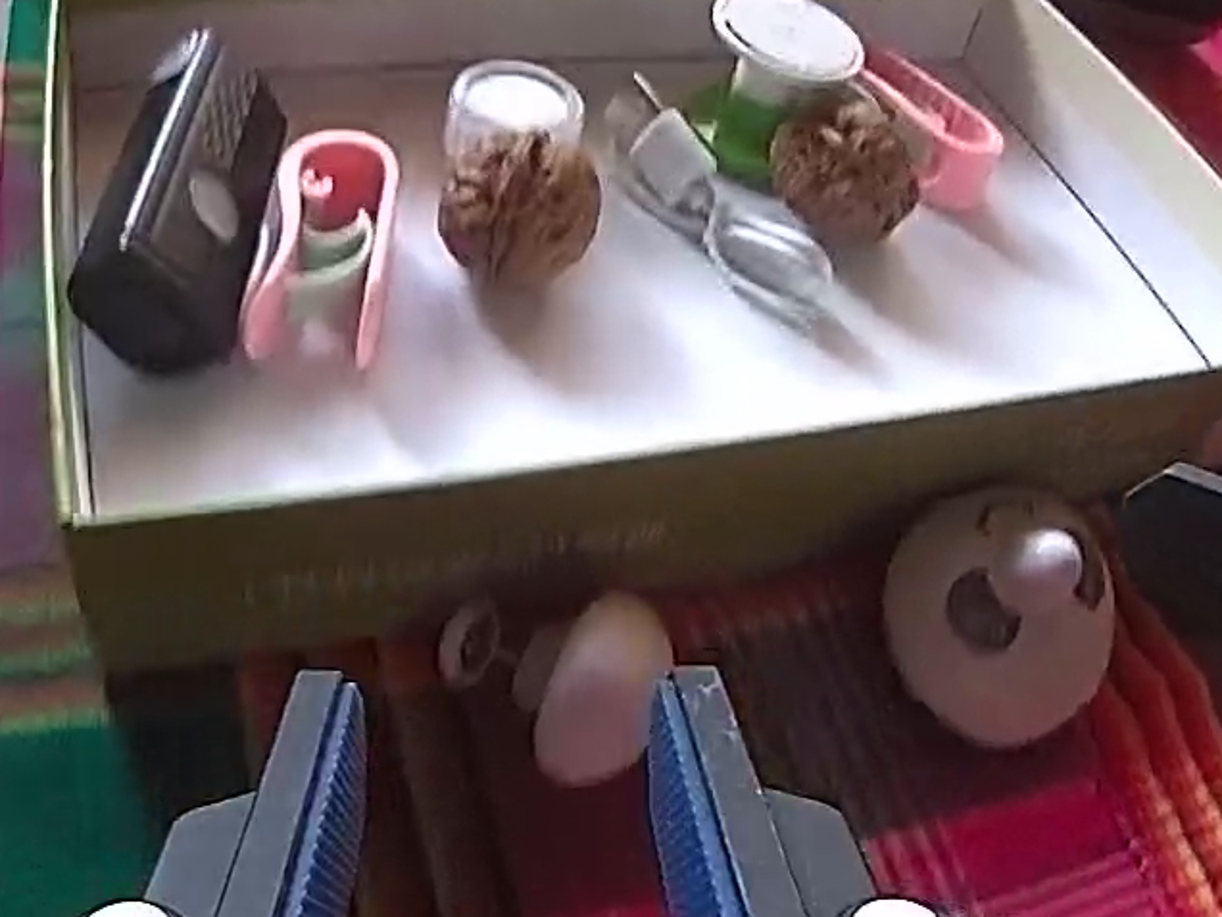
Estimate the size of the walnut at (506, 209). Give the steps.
Real size: about 2.8 cm
Edges: (439, 209), (598, 209)
Apparent size = 598 - 439 = 159 px
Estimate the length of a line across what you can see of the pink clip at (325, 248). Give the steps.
Real size: about 2.1 cm
Edges: (265, 240), (389, 257)
Apparent size = sqrt((389 - 265)^2 + (257 - 240)^2) = 125 px
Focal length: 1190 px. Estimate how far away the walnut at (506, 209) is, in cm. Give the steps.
Depth = focal length * real size / apparent size = 1190 * 2.8 / 159 = 21.0 cm
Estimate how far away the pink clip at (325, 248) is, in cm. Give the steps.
Depth = focal length * real size / apparent size = 1190 * 2.1 / 125 = 20.0 cm
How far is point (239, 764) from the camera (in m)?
0.151
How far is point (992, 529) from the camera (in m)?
0.170
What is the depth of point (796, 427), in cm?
15.6
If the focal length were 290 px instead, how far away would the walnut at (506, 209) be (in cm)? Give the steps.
Depth = focal length * real size / apparent size = 290 * 2.8 / 159 = 5.1 cm
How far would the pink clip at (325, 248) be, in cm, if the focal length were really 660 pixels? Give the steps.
Depth = focal length * real size / apparent size = 660 * 2.1 / 125 = 11.1 cm
